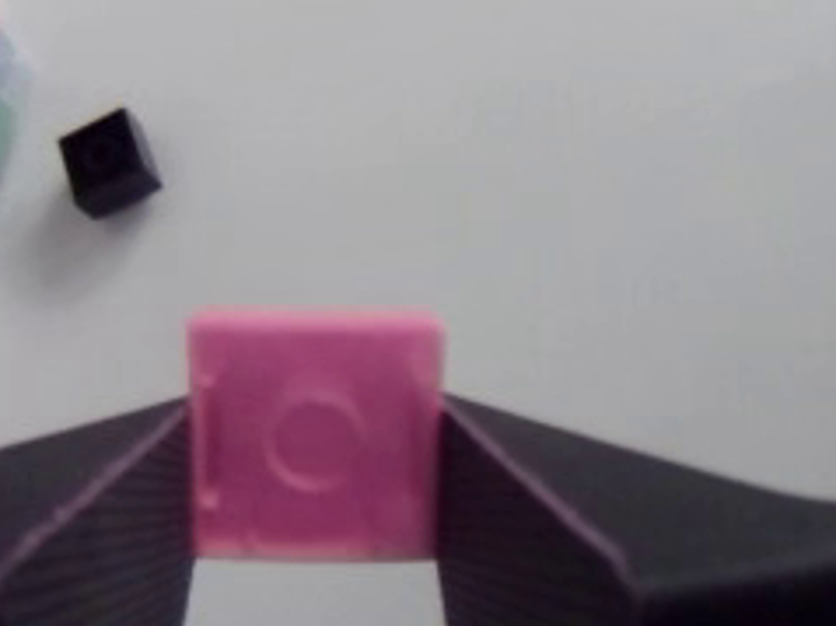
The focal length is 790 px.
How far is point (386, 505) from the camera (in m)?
0.10
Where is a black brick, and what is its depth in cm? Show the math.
Pixel: (113, 159)
Edge pixels: (86, 123), (128, 208)
Size in the image = sqrt((128 - 86)**2 + (208 - 123)**2) = 95 px
Physical size ~ 3.8 cm
Depth = focal length * physical size / size in the image = 790 * 3.8 / 95 = 31.6 cm
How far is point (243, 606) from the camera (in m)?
0.25
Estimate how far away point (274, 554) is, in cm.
9.6
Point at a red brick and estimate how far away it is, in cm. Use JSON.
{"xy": [316, 435], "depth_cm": 9.8}
